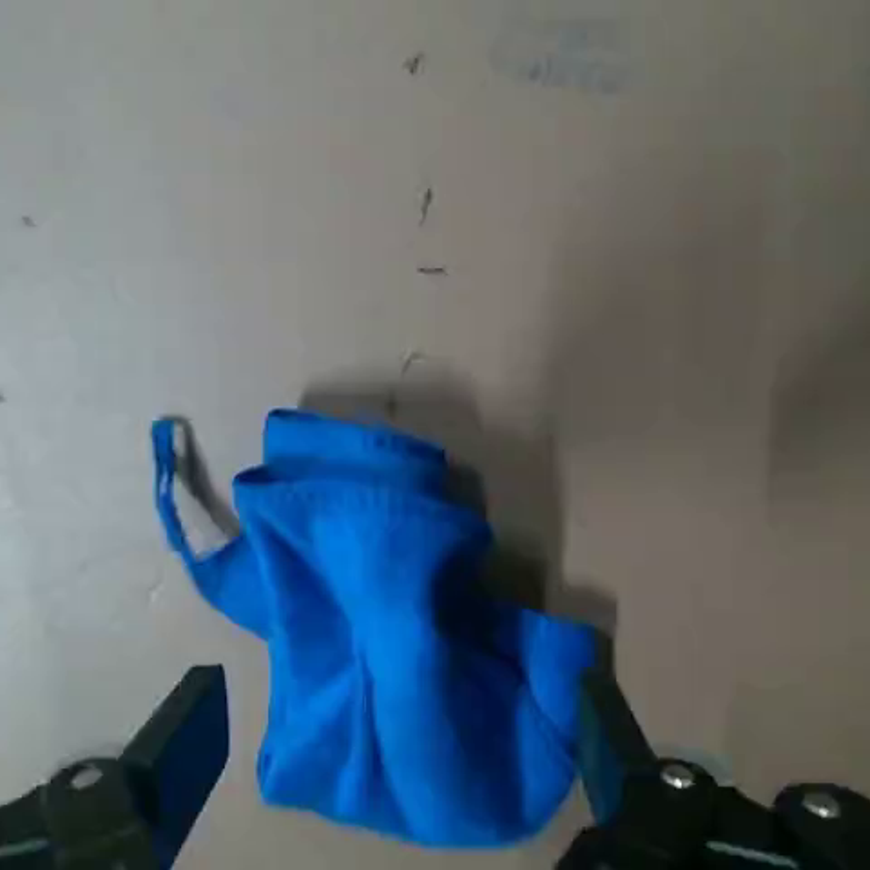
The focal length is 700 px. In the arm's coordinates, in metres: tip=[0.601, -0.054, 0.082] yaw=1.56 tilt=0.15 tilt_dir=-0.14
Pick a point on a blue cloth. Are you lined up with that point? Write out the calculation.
Blue cloth: at (388, 637)
Going straight down, the gripper lands at: (417, 595)
Offset right in the picture ≈ -0.009 m
Offset up in the picture ≈ -0.015 m
Picture right, in the arm's axes = (cos(yaw), sin(yaw)) = (cos(1.56), sin(1.56)) = (0.011, 1.000)
Picture up, in the arm's axes = (-sin(yaw), cos(yaw)) = (-1.000, 0.011)
Move = offset right * picture right + offset up * picture up = -0.009 * (0.011, 1.000) + (-0.015) * (-1.000, 0.011) = (0.015, -0.009) m
New position = tip + move = (0.601, -0.054) + (0.015, -0.009) = (0.616, -0.063) m
Distance to move = sqrt(0.015^2 + (-0.009)^2) = 0.017 m
Lined up (within 0.02 m)? 0.017 < 0.02, so yes
